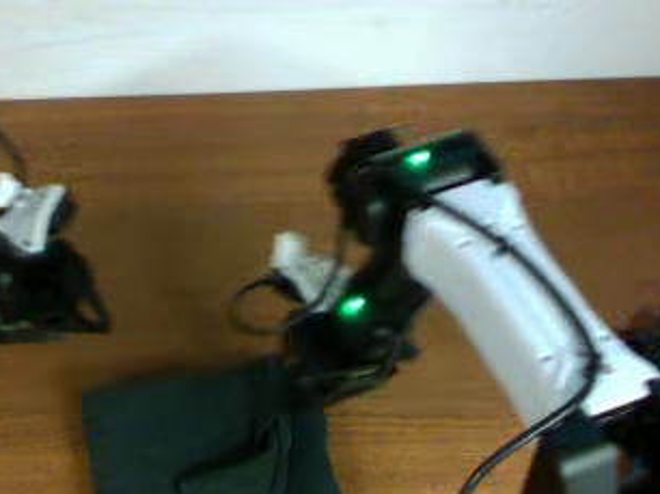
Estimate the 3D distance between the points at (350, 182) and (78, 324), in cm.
23.5
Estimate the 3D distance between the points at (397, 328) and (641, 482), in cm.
23.0
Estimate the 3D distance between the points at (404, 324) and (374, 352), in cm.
3.4
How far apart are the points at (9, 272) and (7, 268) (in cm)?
0.4
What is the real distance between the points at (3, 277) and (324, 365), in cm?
24.7
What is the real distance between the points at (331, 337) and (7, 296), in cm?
24.7
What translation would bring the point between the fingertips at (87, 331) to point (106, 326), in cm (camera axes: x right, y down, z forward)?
1.9, -0.2, -2.0
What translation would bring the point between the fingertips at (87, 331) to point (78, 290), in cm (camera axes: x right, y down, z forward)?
0.4, -2.8, -8.1
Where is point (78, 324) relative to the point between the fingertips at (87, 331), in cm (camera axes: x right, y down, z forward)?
0.5, 0.0, -8.7
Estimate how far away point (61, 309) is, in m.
0.74
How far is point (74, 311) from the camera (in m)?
0.77
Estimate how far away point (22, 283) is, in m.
0.75
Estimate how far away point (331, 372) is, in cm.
73.1
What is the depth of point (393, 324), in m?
0.73
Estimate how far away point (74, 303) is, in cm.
76.8
